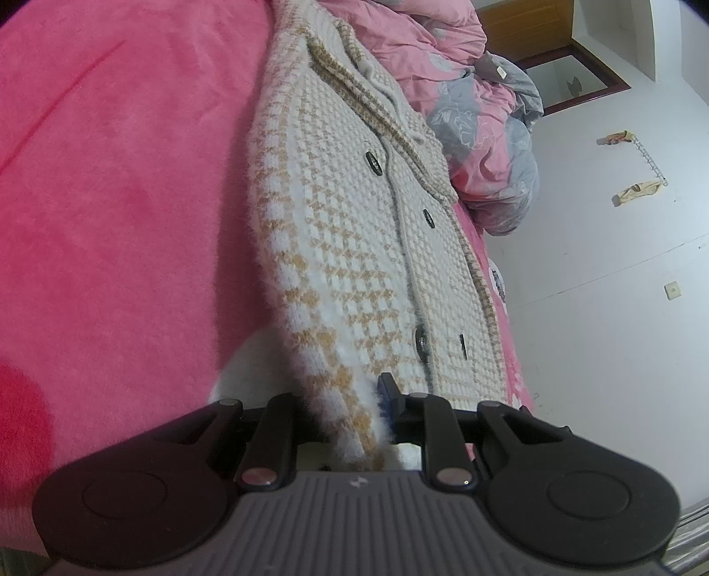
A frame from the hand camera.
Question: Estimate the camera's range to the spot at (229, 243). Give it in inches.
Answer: I'd say 5.1 inches.

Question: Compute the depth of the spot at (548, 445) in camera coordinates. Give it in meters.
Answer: Roughly 0.064 meters.

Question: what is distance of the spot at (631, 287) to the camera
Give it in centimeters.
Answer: It's 124.7 centimeters away.

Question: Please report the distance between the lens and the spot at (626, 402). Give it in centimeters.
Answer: The depth is 113.4 centimeters.

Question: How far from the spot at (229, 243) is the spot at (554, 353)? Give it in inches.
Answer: Close to 66.2 inches.

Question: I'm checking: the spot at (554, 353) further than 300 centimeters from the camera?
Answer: no

